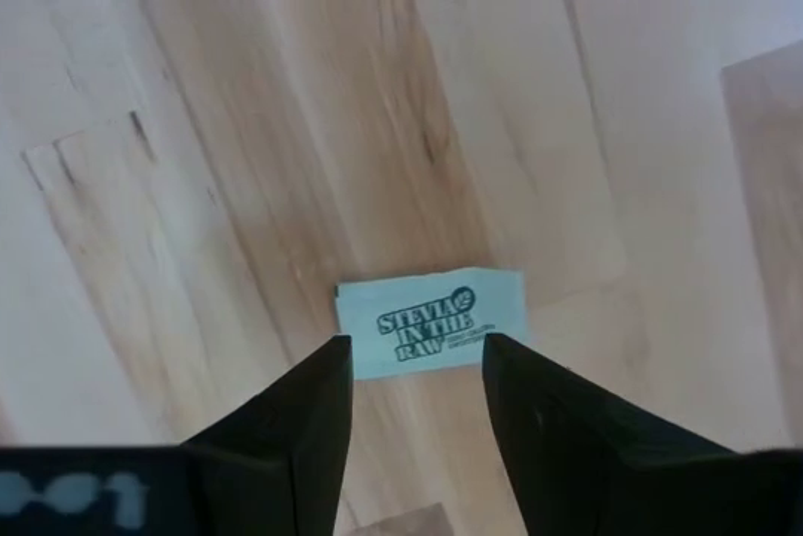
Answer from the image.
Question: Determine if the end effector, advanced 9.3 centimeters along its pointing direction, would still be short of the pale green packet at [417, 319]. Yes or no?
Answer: no

